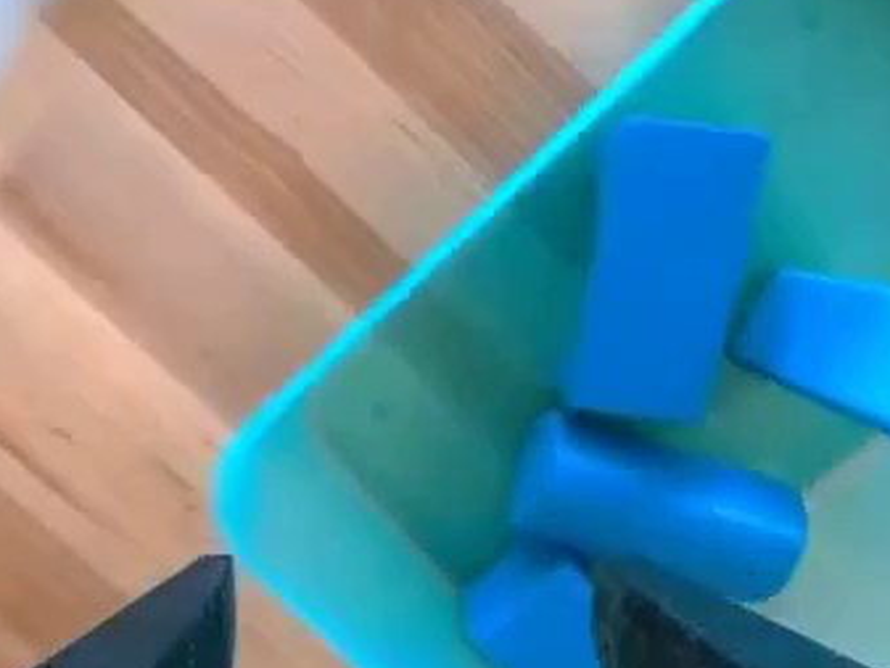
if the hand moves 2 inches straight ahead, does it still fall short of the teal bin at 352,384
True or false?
True.
